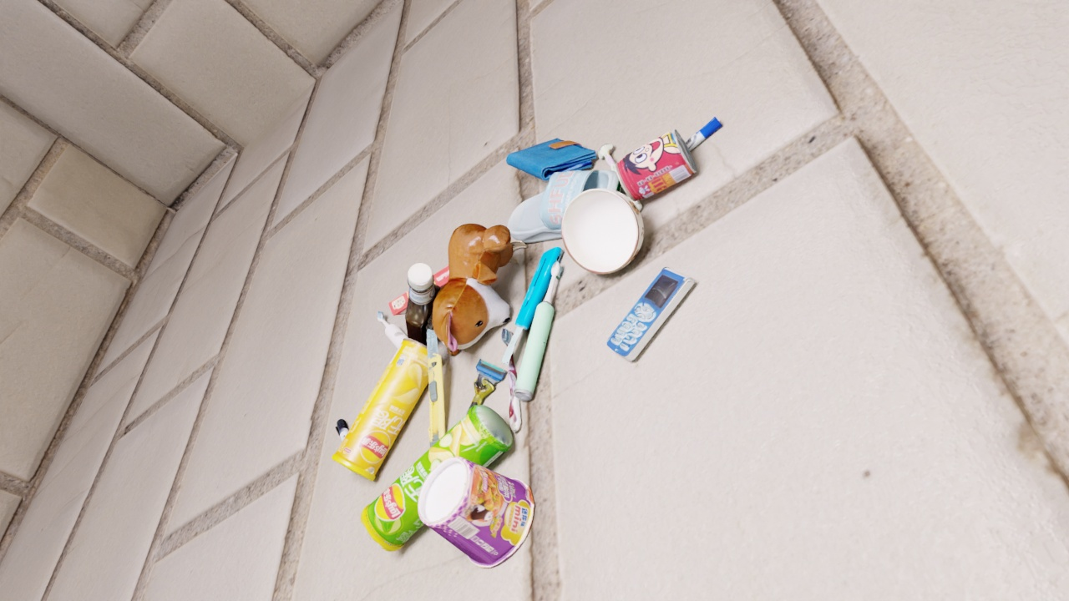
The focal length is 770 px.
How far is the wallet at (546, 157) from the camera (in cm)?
125.3
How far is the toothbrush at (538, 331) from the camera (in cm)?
105.7
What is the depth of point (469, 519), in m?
0.841
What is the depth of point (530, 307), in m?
1.092
